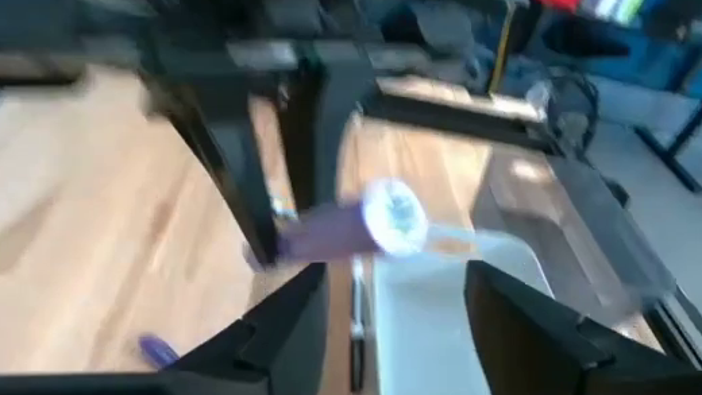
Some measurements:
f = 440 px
1. Determine whether the spot at x=174, y=47 is located at a distance greater than 90 millimetres from the camera. True or false?
True
2. Determine whether the spot at x=311, y=347 is located at a distance greater than 34 millimetres from the camera. True or false?
True
3. Determine whether the spot at x=335, y=76 is located at a distance greater than 200 millimetres from the camera. True or false?
False
4. Determine whether the spot at x=122, y=208 is located at a distance greater than 800 millimetres from the camera. True or false?
False
